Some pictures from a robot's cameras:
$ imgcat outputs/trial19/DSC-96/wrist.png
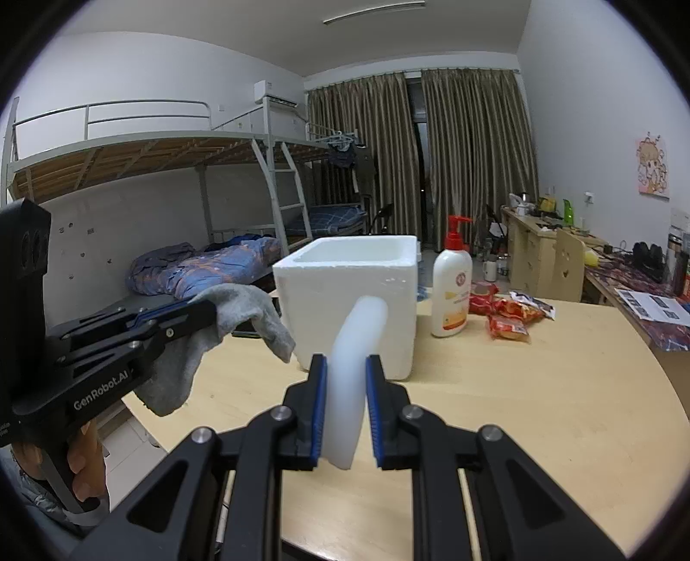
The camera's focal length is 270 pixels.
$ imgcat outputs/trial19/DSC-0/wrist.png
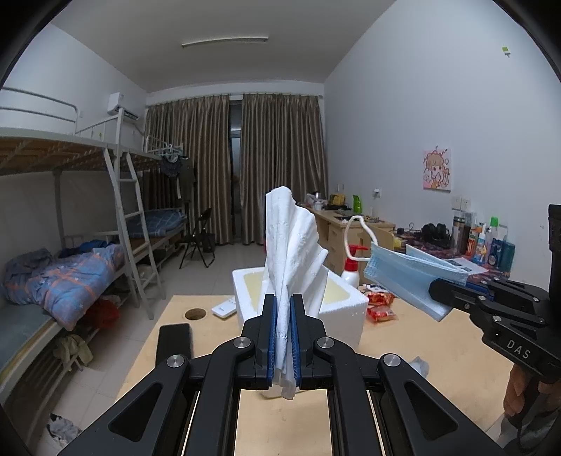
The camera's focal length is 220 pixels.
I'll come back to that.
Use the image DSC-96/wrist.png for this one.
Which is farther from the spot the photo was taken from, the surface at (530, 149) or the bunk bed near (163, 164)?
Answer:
surface at (530, 149)
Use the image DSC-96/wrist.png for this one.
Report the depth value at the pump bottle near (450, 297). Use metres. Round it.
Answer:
0.4
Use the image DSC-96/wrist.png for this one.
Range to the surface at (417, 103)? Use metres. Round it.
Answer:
2.9
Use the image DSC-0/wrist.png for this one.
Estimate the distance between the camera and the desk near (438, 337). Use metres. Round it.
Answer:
0.4
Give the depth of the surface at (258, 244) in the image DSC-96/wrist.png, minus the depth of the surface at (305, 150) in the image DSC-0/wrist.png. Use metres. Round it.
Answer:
-1.8
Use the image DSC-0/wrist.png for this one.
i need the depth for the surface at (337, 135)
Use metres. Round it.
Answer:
3.0
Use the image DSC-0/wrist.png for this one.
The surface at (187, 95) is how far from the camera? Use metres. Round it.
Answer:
3.0
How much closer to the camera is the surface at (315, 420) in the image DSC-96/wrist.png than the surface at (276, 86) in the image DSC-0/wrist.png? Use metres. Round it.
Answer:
3.1
